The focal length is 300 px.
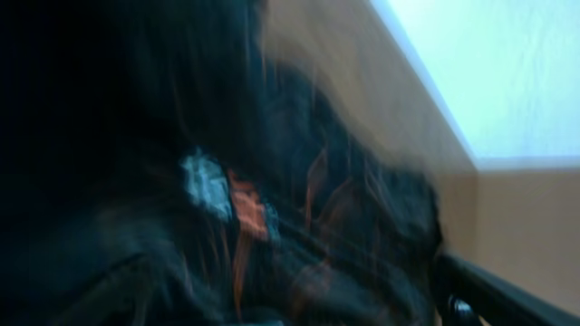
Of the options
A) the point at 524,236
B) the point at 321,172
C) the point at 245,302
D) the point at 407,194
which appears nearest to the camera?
the point at 245,302

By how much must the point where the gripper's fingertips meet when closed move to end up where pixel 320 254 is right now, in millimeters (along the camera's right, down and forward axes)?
(25, 45, 159)

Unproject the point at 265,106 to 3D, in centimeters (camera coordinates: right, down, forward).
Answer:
(-1.9, -4.0, 20.6)

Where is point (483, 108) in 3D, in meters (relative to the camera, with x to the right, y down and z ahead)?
(0.380, -0.110, 0.579)

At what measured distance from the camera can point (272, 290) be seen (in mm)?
208

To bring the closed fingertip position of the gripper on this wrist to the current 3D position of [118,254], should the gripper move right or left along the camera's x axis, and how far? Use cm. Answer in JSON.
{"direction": "left", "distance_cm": 7.7}

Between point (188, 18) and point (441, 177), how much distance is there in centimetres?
57.0

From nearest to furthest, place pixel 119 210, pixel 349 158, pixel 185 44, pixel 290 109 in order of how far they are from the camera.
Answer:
1. pixel 119 210
2. pixel 185 44
3. pixel 290 109
4. pixel 349 158

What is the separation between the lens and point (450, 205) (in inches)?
25.71

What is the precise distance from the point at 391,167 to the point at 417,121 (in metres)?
0.137

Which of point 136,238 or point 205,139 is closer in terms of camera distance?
point 136,238

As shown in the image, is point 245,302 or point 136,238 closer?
point 136,238

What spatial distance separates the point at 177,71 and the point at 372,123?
241 millimetres

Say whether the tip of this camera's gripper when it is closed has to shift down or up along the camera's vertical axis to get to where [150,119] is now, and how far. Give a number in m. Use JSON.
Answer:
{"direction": "up", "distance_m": 0.055}

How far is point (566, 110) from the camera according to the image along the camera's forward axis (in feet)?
1.776

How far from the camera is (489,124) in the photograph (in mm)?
643

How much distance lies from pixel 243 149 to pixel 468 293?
0.473ft

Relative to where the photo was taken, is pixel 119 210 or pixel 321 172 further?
pixel 321 172

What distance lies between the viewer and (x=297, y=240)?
23.2 centimetres

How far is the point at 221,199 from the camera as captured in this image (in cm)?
17.6

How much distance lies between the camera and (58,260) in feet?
0.375

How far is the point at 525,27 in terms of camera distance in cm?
37.4

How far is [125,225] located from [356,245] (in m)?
0.232

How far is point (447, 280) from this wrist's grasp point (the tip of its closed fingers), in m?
0.047

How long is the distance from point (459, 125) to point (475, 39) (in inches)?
11.90

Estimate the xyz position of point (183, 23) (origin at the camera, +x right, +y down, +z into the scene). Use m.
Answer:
(-0.059, -0.076, 0.158)

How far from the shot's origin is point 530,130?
2.093ft
